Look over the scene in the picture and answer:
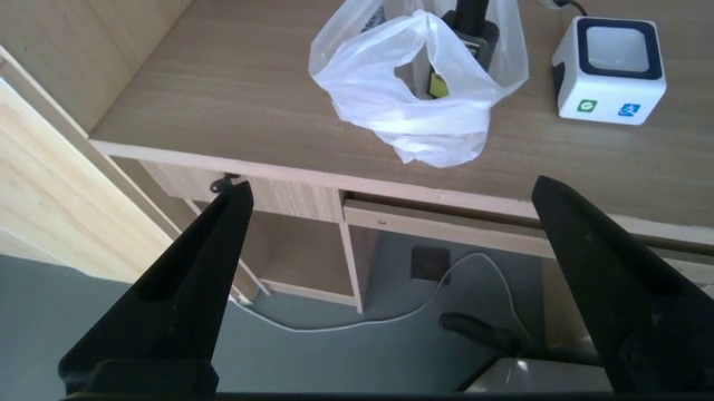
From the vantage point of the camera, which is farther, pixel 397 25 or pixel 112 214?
pixel 112 214

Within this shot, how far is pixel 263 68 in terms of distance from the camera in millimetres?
511

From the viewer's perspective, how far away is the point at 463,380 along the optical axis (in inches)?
36.69

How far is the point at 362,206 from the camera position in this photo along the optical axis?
50.1 centimetres

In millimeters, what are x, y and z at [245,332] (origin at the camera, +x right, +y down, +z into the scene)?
(-309, 345, 1024)

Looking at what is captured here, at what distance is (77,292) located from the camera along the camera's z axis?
1157mm

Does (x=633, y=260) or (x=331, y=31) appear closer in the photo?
(x=633, y=260)

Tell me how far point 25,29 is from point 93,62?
3.11 inches

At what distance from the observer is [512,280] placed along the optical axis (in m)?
1.056

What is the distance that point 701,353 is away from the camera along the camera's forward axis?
66 millimetres

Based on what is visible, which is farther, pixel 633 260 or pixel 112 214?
pixel 112 214

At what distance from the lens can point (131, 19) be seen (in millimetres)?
490

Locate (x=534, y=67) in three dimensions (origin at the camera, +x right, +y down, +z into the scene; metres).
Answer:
(0.247, -0.198, 0.494)

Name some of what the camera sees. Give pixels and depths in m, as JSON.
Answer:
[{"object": "bag", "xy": [418, 82], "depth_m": 0.460}, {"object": "scanner", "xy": [610, 68], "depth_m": 0.401}]

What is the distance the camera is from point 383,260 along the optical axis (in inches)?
43.78

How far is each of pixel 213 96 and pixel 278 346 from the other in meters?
0.740

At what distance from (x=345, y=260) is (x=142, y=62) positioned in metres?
0.653

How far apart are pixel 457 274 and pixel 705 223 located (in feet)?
2.398
